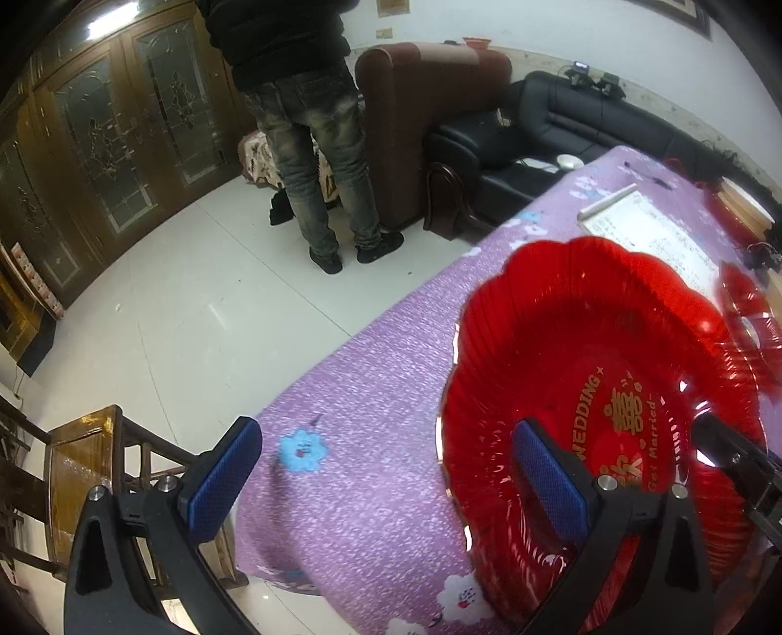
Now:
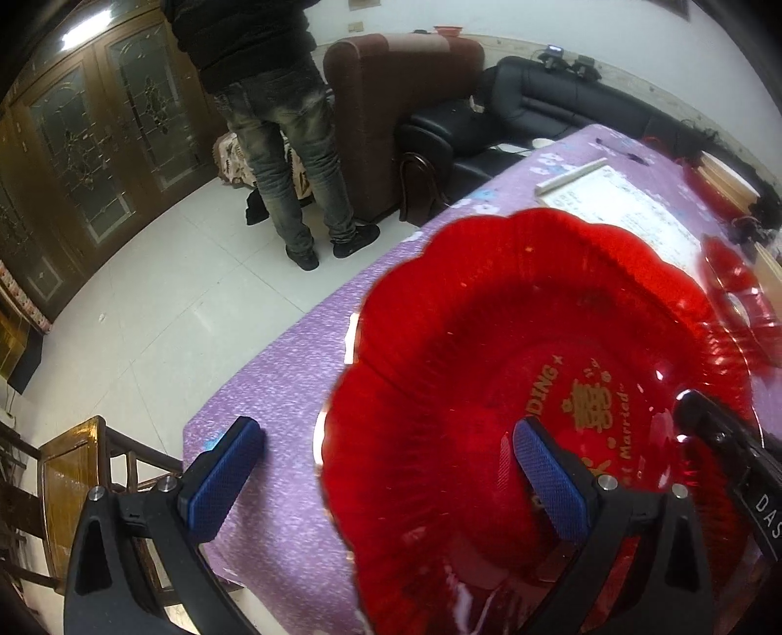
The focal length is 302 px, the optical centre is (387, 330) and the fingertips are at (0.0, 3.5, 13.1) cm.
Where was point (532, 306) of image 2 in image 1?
[582, 322]
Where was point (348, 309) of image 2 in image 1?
[422, 316]
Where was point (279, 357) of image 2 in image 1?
[357, 358]
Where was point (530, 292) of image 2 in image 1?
[581, 310]
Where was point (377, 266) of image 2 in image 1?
[443, 278]
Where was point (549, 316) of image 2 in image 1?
[595, 336]
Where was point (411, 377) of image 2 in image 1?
[489, 380]
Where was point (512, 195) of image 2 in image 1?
[558, 218]
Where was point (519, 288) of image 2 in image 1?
[571, 306]
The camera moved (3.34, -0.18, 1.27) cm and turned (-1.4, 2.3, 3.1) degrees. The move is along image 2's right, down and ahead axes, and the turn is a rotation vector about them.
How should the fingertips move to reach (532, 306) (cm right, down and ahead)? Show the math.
Same point in image 1: (582, 322)
Lens distortion: too large to triangulate
Estimated depth ≈ 13.7 cm
Right of the camera ≈ 7.2 cm
Down from the camera ≈ -1.2 cm
From the fingertips = (right, down, depth) − fingertips = (7.2, -1.2, 13.7) − (0.0, 3.5, 13.1) = (7.2, -4.7, 0.6) cm
Is that point where the fingertips would close? no
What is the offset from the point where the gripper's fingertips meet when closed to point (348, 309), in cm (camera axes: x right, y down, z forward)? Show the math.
Same point in image 1: (422, 316)
Lens distortion: small
With the camera's turn undone = (422, 316) rotated by (1.4, -2.3, -3.1) degrees = (409, 307)
Disparity in x = 409 − 348 = 61 px
Pixels from centre = 409 − 387 = 22 px
Depth = (focal length × move right − pixels from centre × move ahead) ÷ disparity = (302 × 3.34 − 22 × 1.27) ÷ 61 = (1008.68 − 27.94) ÷ 61 = 980.74 ÷ 61 = 16.1 cm
Right of the camera = (x − centre x) × depth ÷ focal length = (348 − 387) × 16.1 ÷ 302 = -2.1 cm
Down from the camera = (y − centre y) × depth ÷ focal length = (309 − 330) × 16.1 ÷ 302 = -1.1 cm
From the fingertips = (right, down, depth) − fingertips = (-2.1, -1.1, 16.1) − (0.0, 3.5, 13.1) = (-2.1, -4.6, 3.0) cm
Is that point where the fingertips would close? no
